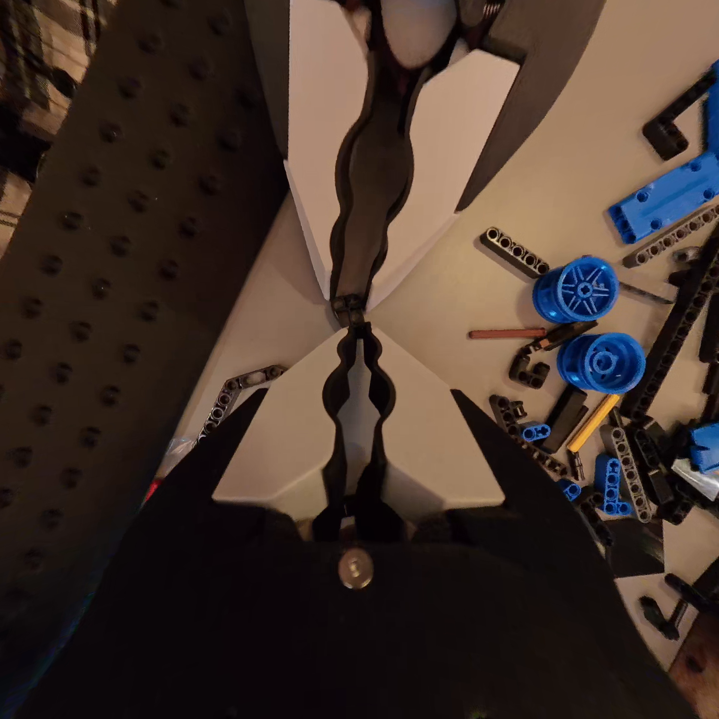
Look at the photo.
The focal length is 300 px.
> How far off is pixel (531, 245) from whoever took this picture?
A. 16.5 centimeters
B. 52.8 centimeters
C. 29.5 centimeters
A
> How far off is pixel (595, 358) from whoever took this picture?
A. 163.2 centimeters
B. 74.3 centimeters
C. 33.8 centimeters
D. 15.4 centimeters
D
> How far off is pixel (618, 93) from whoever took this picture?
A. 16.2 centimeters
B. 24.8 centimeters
A
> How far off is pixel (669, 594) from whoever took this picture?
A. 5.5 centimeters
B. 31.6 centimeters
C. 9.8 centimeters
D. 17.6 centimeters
D
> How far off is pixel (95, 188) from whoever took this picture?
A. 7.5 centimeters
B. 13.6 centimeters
B
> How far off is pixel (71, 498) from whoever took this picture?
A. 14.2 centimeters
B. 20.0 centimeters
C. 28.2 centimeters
A
